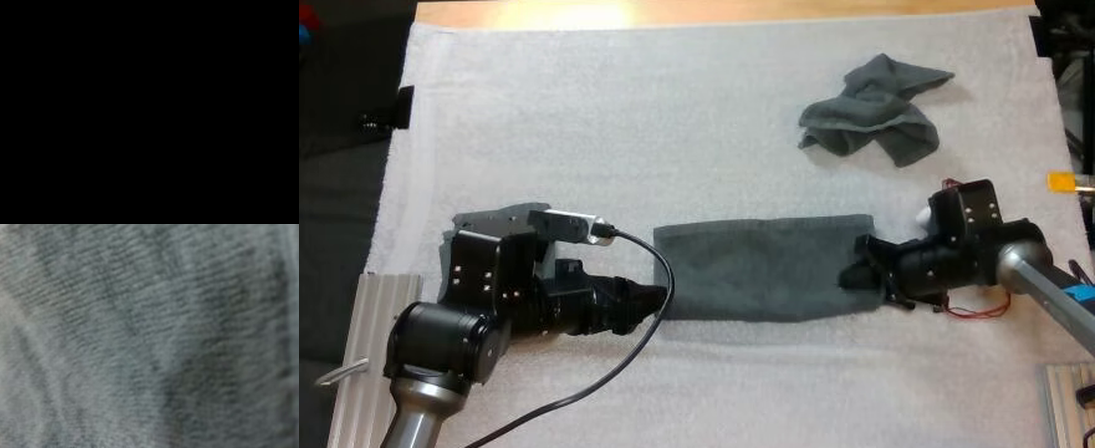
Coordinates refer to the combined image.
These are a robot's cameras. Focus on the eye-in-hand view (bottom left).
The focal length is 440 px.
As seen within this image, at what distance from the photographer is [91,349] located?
0.515 ft

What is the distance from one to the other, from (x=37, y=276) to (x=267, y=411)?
99 millimetres

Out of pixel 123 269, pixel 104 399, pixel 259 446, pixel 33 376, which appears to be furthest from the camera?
pixel 33 376

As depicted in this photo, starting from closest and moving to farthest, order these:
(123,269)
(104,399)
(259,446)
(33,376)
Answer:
(259,446) → (123,269) → (104,399) → (33,376)

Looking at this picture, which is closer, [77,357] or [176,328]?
[176,328]

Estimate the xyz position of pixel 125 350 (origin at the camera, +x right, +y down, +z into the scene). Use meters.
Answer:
(-0.008, 0.005, 0.142)

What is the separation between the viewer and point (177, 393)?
0.412ft

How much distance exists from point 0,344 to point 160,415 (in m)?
0.10

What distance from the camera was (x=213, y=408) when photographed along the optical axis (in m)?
0.12

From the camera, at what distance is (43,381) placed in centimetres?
18.7

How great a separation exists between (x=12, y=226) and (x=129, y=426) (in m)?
0.08

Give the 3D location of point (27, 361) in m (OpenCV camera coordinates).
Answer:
(-0.050, 0.011, 0.191)

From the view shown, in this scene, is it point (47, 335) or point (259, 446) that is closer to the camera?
point (259, 446)

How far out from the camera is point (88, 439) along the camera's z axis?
176 mm

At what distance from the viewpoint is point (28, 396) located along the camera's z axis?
19.9cm

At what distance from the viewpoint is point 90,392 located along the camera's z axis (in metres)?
0.16

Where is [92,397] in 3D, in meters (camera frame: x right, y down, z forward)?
(-0.021, 0.023, 0.164)

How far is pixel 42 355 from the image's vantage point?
0.596 feet

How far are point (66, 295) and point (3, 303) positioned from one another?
45 millimetres

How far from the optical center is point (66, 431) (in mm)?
187

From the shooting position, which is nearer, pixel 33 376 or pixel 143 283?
pixel 143 283

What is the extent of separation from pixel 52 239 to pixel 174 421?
71 millimetres
